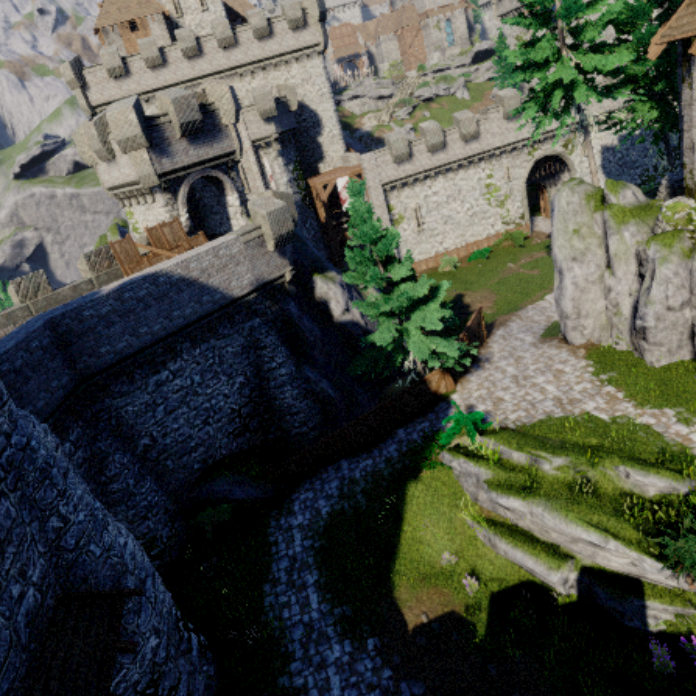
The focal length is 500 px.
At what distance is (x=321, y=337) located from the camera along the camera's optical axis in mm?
24894

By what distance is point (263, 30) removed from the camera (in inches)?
1475

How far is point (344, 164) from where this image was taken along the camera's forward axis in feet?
142

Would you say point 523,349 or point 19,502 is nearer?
point 19,502

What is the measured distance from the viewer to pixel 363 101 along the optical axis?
237ft

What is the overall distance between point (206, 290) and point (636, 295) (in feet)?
56.3

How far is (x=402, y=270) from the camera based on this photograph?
21496 millimetres

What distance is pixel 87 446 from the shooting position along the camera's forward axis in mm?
18043

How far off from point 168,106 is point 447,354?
17.0 meters

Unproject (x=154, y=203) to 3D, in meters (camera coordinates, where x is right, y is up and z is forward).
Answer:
(-9.64, 7.26, 23.47)

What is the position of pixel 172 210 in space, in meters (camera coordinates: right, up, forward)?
(-8.77, 6.87, 23.54)

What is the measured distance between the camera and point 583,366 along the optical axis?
20.9m

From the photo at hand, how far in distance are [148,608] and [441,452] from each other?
10.7m

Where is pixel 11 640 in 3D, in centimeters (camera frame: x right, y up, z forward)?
(-611, -523, 919)

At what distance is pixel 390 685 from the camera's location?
14.4 metres

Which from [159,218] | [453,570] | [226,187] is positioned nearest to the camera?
[453,570]

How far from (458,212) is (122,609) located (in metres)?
38.5

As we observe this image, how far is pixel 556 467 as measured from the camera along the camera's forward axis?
16024 millimetres

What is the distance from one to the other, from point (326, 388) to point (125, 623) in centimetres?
1360

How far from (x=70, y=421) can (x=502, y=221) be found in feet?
125

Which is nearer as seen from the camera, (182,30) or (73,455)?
(73,455)

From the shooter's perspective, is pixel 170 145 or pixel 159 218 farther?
pixel 159 218

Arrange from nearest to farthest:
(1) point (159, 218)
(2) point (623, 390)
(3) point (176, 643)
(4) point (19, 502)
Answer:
(4) point (19, 502), (3) point (176, 643), (2) point (623, 390), (1) point (159, 218)
